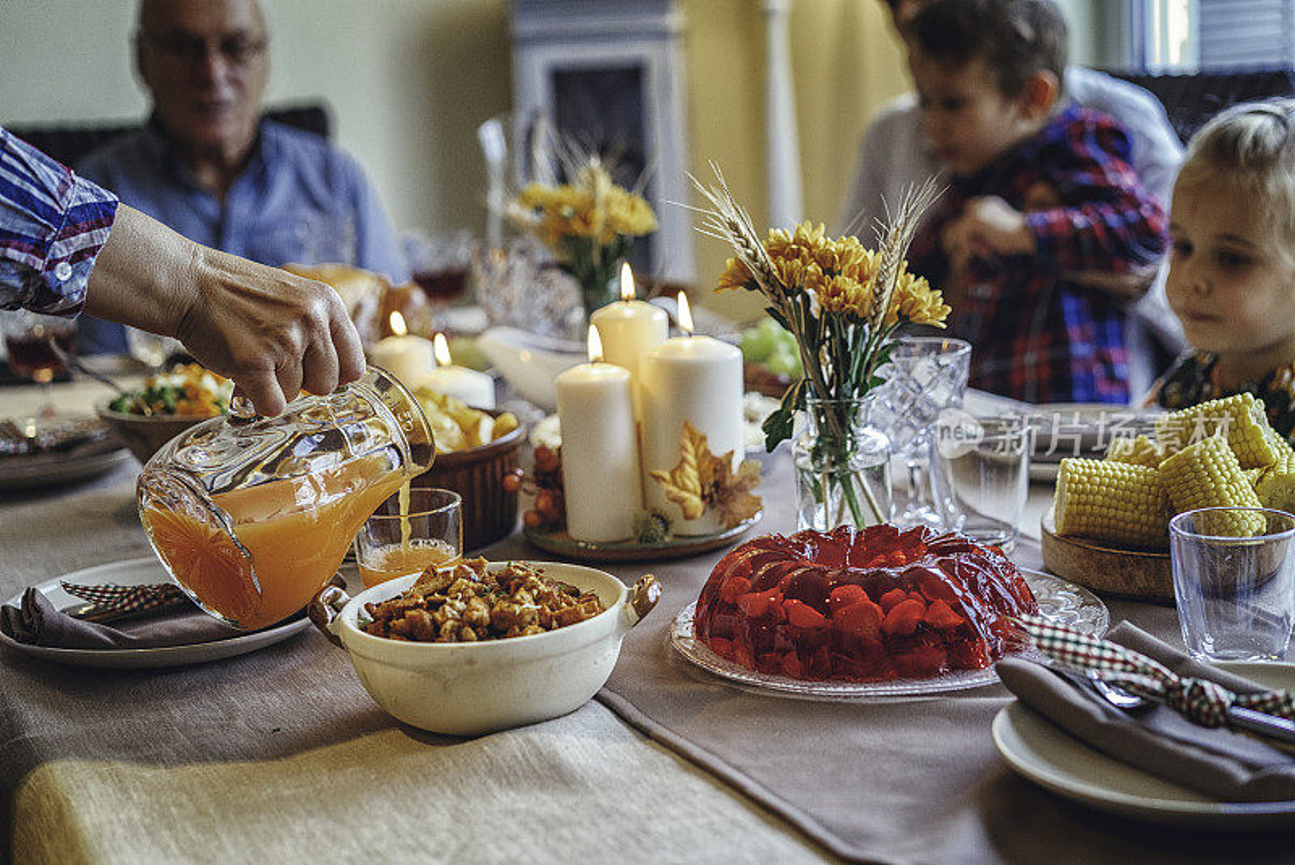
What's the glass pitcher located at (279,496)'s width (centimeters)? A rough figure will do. Roughly 13 centimeters.
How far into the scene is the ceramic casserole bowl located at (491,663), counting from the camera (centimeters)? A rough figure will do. Roughly 124 centimeters.
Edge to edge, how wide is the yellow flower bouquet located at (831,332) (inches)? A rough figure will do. Roughly 7 inches.
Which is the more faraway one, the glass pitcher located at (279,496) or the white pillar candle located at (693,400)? The white pillar candle.
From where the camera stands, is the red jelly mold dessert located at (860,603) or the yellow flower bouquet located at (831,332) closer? The red jelly mold dessert.
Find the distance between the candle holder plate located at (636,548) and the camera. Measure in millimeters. Roughly 1590 millimeters.
